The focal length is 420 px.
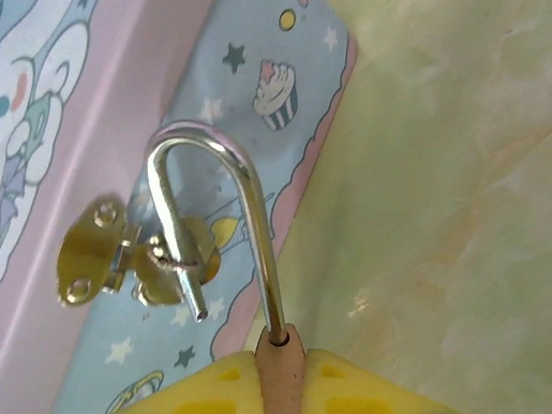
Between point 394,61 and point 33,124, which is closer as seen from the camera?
point 33,124

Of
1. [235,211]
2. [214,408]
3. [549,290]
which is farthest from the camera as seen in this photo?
[235,211]

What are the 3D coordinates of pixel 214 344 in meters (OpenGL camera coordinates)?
(-0.018, -0.041, -0.124)

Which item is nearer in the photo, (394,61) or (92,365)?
(92,365)

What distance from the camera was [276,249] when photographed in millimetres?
131

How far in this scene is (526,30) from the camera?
10.6cm

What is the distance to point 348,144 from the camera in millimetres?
128

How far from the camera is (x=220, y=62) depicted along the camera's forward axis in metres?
0.09

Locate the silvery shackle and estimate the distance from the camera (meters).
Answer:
(205, 143), 0.078 meters

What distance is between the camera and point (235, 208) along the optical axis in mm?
110

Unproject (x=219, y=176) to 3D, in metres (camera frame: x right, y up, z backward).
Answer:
(-0.014, 0.007, -0.102)

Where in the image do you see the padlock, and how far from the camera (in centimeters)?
(279, 356), 8.6 centimeters

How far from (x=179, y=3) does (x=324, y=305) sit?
0.09 meters

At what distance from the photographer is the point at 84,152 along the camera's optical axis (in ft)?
0.25

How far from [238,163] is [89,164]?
0.094 feet

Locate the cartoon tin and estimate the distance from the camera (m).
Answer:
(25, 168), 0.086 m

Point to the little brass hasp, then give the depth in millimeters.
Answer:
(91,260), 84 millimeters

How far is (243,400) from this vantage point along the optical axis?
0.230 ft

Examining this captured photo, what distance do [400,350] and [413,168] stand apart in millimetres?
48

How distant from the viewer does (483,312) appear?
0.10m
